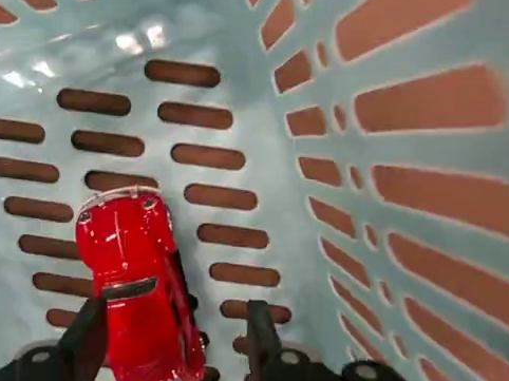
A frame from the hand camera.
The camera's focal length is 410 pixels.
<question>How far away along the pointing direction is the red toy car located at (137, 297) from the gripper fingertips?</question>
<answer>23mm</answer>
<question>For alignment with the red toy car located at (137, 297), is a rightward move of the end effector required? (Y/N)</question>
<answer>N</answer>
